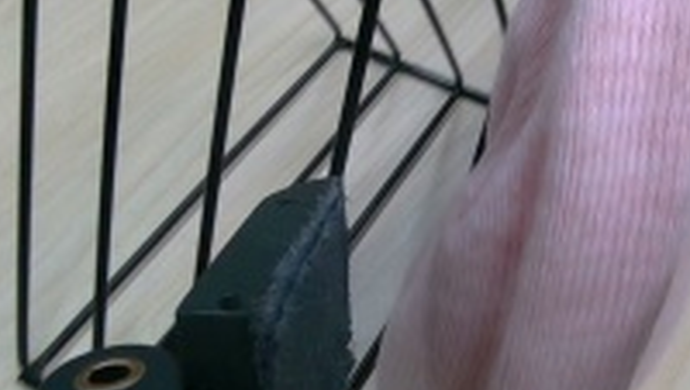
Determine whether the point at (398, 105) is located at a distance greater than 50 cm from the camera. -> no
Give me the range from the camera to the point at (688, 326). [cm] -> 25 cm
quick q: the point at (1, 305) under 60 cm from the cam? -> yes
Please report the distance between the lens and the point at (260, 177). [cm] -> 31 cm
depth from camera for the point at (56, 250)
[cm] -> 30 cm
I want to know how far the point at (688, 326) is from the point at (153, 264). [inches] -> 8 in
